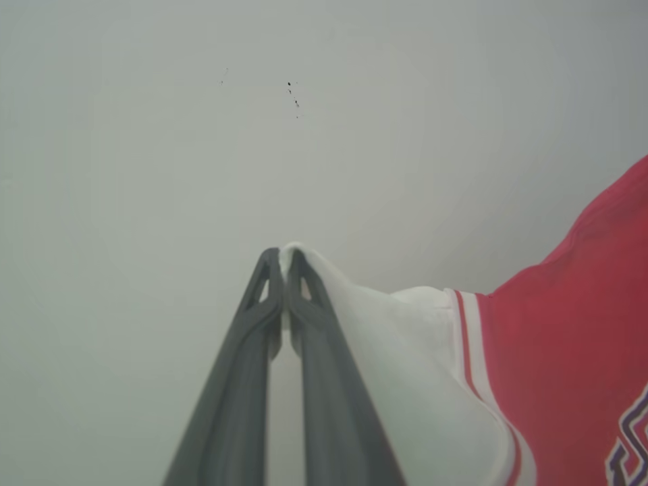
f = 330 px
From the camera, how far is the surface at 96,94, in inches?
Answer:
Around 13.7in.
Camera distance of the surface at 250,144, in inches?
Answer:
Around 15.5in.
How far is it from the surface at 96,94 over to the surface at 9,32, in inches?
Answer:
Around 4.8in.
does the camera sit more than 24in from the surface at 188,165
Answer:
No.
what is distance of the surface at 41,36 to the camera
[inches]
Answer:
Around 13.1in.
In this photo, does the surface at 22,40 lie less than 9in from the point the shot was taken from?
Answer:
No.
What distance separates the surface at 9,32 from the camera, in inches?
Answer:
Around 12.8in.
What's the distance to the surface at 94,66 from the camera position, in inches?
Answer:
Around 13.7in.
